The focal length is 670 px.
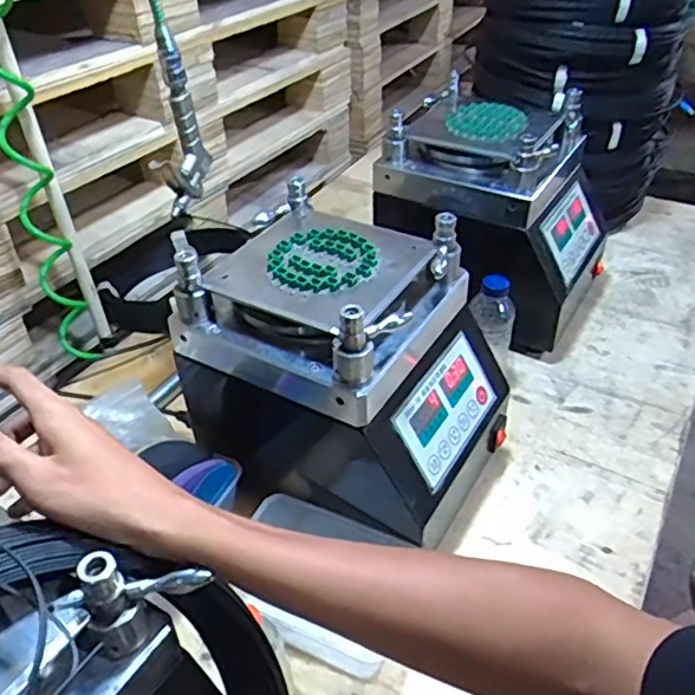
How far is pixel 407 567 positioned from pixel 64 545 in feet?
0.63

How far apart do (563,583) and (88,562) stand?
0.26 metres

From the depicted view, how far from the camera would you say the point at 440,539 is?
0.72 meters

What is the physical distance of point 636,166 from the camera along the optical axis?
1110mm

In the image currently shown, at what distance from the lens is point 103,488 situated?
1.227 feet

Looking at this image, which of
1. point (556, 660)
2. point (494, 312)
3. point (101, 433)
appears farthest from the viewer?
point (494, 312)

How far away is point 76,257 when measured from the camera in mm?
913

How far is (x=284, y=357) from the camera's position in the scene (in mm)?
583

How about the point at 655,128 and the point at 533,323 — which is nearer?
the point at 533,323

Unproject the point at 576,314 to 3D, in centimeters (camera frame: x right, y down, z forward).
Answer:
(35.1, -5.0, 102.7)

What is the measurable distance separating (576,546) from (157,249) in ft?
2.78

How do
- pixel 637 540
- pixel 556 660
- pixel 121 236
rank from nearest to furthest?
pixel 556 660
pixel 637 540
pixel 121 236

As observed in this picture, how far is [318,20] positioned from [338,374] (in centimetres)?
103.0

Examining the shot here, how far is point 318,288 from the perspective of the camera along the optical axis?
599 mm

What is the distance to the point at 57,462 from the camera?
38.1 cm

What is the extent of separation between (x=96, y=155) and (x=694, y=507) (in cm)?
164.6

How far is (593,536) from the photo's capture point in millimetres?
716

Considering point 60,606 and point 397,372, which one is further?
point 397,372

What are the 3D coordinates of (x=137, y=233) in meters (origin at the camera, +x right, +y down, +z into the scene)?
(-0.343, -0.186, 1.092)

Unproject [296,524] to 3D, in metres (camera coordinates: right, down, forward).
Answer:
(-0.051, 0.176, 0.667)

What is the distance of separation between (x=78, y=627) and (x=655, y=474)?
650 mm

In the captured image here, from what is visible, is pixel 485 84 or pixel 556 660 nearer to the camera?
pixel 556 660

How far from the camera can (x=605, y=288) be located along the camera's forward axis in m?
1.08
